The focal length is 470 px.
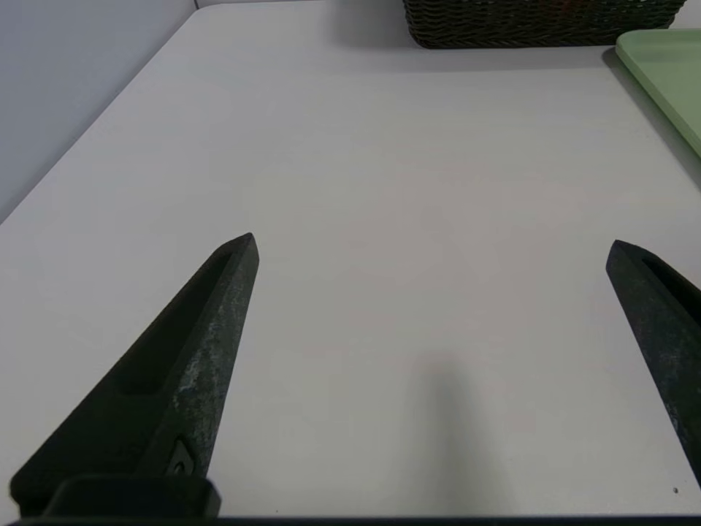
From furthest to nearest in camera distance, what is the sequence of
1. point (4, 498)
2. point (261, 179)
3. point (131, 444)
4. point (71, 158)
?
point (71, 158)
point (261, 179)
point (4, 498)
point (131, 444)

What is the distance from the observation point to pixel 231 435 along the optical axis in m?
0.192

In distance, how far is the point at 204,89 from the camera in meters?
0.407

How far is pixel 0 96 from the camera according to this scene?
302 millimetres

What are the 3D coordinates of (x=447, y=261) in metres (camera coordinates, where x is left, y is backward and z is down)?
(-0.051, -0.243, -0.001)

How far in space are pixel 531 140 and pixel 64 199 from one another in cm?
30.9

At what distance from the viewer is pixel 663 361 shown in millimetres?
90

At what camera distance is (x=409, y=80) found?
388mm

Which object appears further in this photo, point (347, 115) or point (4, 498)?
point (347, 115)

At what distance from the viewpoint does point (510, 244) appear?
0.813ft

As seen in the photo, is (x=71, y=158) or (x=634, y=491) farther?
(x=71, y=158)

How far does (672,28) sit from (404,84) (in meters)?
0.280

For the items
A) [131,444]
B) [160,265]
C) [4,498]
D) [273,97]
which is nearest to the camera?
[131,444]

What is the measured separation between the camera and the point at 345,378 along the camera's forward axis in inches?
8.01

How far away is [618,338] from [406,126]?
8.17 inches

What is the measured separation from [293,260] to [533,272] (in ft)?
0.412

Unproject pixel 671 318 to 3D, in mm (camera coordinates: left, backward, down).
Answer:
(-62, -86, 11)

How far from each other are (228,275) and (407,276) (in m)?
0.148

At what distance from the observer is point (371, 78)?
39.6cm

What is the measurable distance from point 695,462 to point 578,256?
172mm

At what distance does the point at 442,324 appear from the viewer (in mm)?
216

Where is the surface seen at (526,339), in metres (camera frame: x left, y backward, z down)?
(-0.079, -0.206, 0.034)

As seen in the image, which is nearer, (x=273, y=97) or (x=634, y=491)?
(x=634, y=491)
